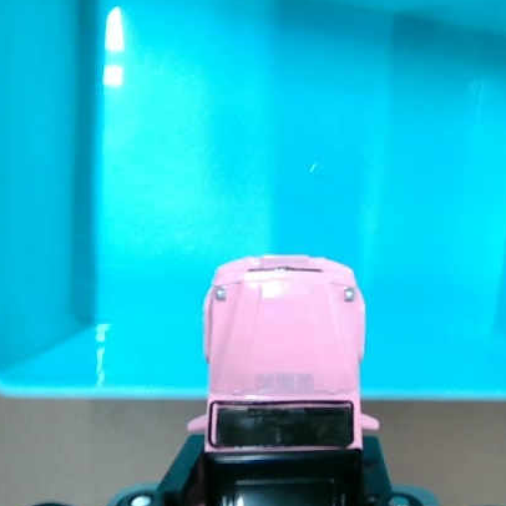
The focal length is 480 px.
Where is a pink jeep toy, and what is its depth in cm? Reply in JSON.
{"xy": [282, 314], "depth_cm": 14.6}
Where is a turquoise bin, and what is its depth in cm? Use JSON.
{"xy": [434, 137], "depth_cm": 34.1}
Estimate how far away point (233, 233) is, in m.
0.320
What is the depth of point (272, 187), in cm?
32.1
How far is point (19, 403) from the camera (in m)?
0.304
